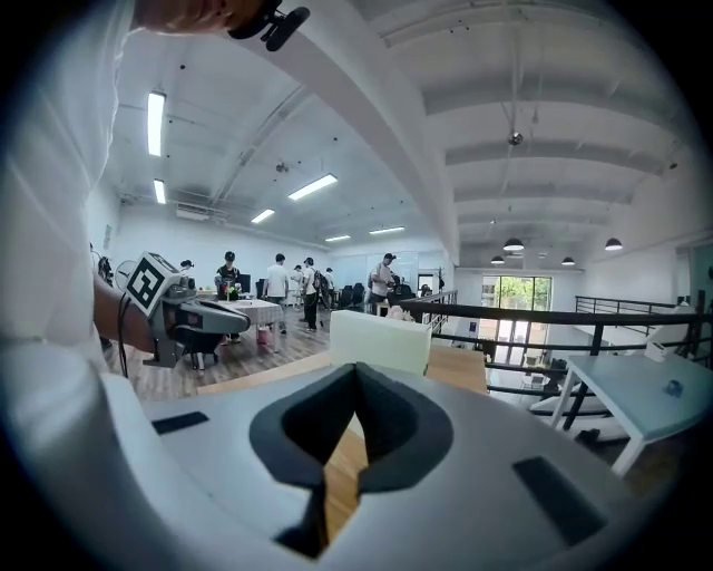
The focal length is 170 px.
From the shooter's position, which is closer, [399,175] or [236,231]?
[399,175]

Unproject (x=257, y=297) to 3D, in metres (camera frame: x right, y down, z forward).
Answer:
(-3.384, 0.559, 5.283)

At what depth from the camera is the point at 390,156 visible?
3.676 ft

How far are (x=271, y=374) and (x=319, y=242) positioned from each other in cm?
618.0

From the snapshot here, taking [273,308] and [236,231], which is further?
[236,231]

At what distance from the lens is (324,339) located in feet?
10.415

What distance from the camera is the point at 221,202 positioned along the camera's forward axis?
3933 millimetres

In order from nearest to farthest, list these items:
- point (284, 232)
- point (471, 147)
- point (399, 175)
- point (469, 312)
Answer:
point (469, 312)
point (399, 175)
point (471, 147)
point (284, 232)

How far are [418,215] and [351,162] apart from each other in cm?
315.7

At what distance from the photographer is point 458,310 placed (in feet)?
3.556

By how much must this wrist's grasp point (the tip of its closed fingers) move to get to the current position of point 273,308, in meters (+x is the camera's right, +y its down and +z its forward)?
(-1.186, 0.342, 2.155)

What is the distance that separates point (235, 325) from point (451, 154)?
4055 mm

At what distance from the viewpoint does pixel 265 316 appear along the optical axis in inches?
84.74

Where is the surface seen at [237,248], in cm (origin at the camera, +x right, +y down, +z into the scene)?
(-386.3, -107.2, 476.7)

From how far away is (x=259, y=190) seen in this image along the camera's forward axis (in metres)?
3.858

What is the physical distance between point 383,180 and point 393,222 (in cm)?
222.1

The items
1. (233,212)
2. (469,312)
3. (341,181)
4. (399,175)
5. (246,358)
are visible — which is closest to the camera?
(469,312)

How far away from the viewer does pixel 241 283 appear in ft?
11.546

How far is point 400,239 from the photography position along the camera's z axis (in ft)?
18.834

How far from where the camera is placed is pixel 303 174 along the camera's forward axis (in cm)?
342.8

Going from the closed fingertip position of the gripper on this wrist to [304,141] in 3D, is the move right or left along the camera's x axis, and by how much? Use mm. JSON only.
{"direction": "left", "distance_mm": 911}

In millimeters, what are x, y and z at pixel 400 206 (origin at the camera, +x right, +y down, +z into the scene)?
(1385, -2320, 4910)

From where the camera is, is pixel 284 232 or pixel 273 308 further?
pixel 284 232

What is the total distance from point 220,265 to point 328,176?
4419mm

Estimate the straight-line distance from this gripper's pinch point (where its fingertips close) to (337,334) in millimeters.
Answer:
330

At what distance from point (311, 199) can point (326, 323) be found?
11.882ft

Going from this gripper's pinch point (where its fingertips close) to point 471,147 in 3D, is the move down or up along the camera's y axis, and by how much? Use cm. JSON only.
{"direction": "up", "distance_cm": 253.8}
